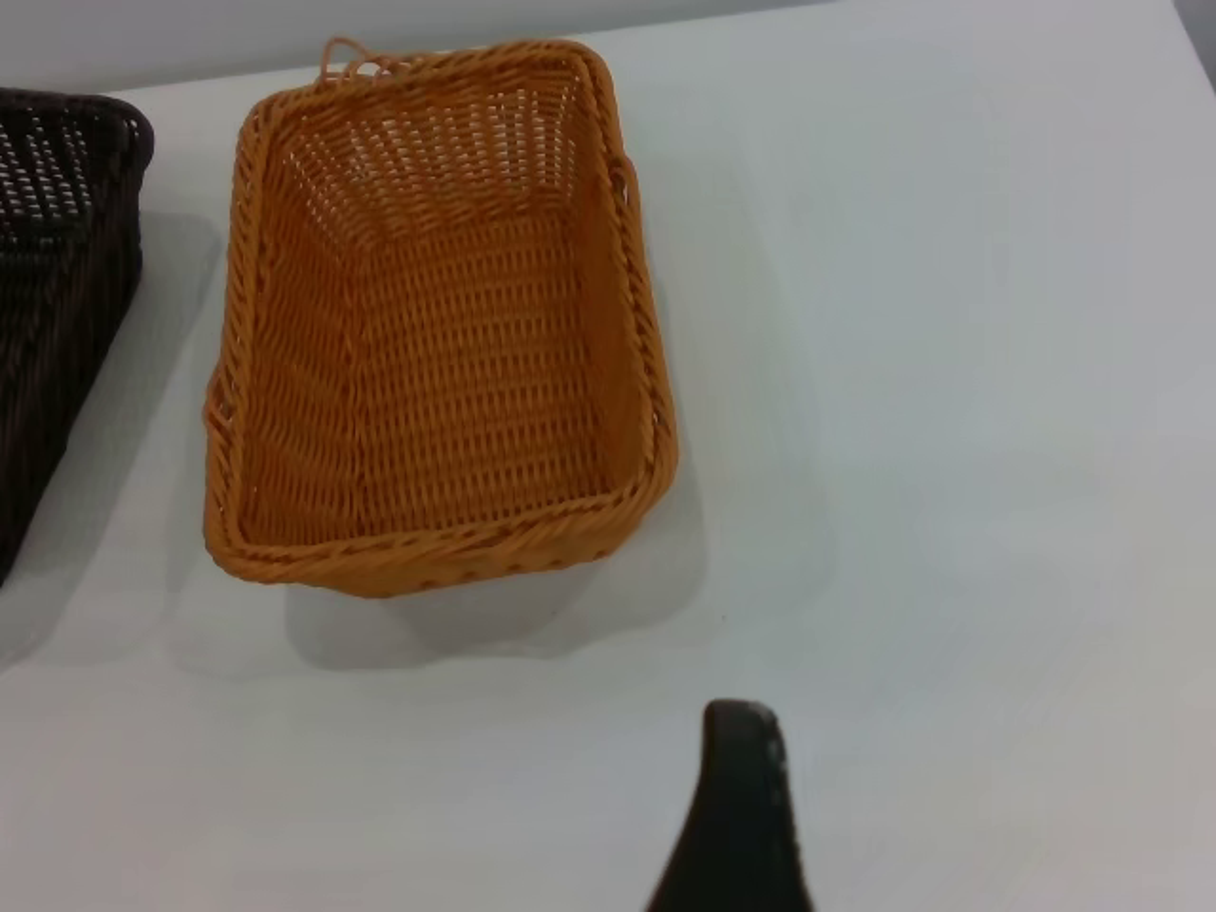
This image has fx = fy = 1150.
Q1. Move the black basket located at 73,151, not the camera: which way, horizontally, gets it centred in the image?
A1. right

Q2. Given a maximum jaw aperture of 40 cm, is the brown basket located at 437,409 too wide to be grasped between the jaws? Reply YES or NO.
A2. NO

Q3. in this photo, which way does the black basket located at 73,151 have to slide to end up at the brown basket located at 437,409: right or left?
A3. right

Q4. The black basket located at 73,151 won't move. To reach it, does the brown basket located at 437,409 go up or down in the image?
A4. up

